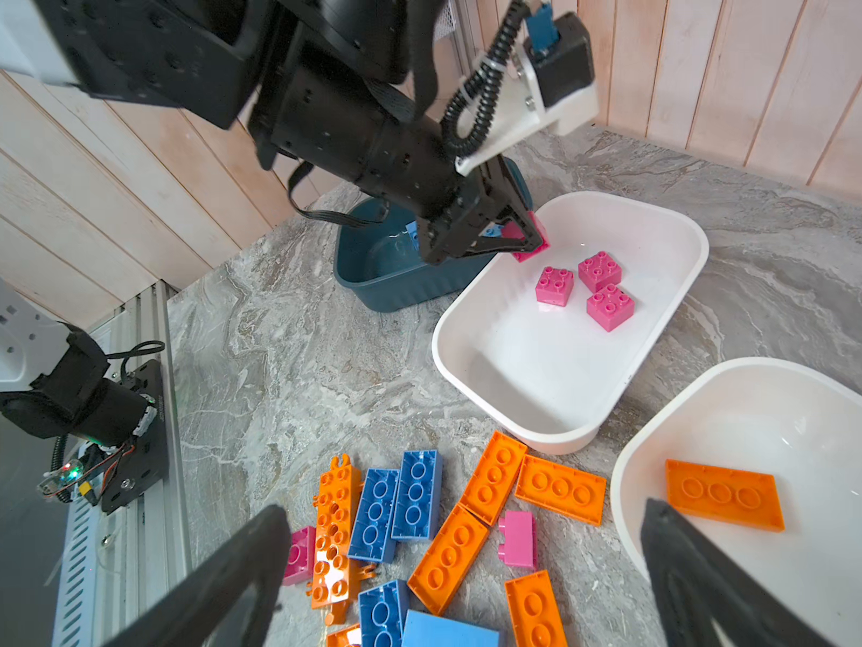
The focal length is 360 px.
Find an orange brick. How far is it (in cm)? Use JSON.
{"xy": [438, 576], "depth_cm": 27.0}
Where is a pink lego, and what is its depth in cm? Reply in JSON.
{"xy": [610, 306], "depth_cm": 34.5}
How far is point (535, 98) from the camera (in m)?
0.198
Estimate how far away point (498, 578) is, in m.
0.267
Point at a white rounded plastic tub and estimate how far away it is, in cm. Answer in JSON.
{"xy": [531, 358], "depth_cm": 36.1}
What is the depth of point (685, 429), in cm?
26.7
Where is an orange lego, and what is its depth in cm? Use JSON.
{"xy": [714, 493], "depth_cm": 24.7}
